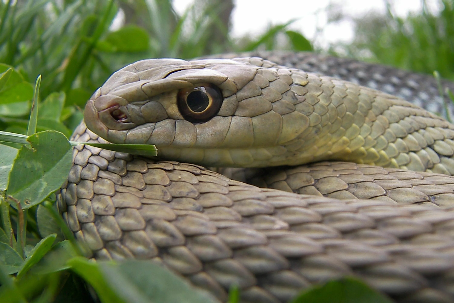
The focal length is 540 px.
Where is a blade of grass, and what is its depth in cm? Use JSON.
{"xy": [34, 109], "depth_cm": 9.8}
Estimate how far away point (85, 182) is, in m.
0.095
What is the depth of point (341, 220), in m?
0.082
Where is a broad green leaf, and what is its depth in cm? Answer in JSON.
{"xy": [40, 168], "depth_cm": 9.4}
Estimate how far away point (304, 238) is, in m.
0.079
